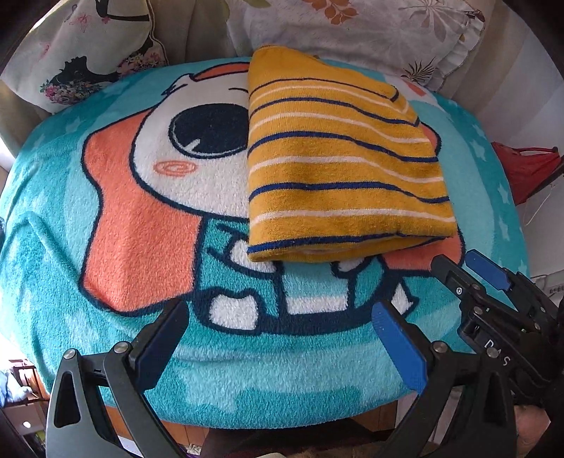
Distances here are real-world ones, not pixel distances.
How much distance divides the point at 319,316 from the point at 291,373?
53 millimetres

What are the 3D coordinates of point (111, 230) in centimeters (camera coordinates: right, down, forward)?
(-16.9, -0.6, 16.9)

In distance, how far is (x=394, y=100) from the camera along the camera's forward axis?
0.189 metres

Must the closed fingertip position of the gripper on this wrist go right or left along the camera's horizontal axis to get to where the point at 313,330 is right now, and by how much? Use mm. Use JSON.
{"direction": "right", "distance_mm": 27}

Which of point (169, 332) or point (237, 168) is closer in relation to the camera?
point (169, 332)

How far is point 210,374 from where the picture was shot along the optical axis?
142 millimetres

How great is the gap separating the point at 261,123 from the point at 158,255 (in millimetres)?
144

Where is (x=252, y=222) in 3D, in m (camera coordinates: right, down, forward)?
(-0.021, -0.011, 0.158)

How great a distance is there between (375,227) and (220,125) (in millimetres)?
195

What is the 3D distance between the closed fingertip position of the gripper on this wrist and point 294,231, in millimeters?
41

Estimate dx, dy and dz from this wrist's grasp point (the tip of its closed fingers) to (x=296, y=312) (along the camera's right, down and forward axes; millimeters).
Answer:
(13, 26, 35)

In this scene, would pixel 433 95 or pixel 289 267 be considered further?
pixel 433 95

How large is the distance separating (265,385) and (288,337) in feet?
0.148

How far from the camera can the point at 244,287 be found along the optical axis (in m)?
0.169

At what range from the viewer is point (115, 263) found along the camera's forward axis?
158mm

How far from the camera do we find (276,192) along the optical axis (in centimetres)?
14.9

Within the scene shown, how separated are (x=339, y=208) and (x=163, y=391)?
20.9 cm

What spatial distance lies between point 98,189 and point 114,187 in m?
0.027

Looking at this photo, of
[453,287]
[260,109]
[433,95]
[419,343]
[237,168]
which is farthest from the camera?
[433,95]

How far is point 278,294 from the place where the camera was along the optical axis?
16.9 centimetres

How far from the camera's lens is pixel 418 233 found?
0.155 meters

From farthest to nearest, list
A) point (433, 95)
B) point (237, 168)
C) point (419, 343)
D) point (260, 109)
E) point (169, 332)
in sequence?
point (433, 95), point (237, 168), point (260, 109), point (169, 332), point (419, 343)

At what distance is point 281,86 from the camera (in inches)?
6.68

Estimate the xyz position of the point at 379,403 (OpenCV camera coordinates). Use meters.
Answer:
(0.094, 0.159, 0.144)

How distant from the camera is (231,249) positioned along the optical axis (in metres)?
0.177

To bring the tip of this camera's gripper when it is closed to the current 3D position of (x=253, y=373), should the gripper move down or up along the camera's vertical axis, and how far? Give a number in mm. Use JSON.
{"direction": "down", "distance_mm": 73}

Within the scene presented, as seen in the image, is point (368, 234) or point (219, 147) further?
point (219, 147)
